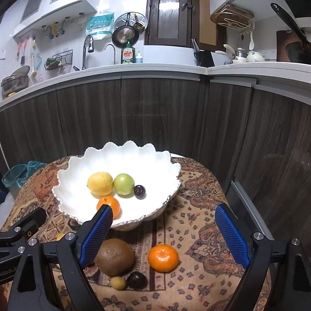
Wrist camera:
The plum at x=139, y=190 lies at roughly 31 cm from the camera.
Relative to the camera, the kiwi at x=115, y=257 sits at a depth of 16 cm.
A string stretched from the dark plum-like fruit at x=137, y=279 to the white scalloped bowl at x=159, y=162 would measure 27 cm.
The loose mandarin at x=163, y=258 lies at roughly 17 cm from the camera.
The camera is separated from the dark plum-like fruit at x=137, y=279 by 15 cm.
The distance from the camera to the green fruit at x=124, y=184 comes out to 30 cm.
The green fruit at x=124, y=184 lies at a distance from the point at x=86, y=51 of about 126 cm.
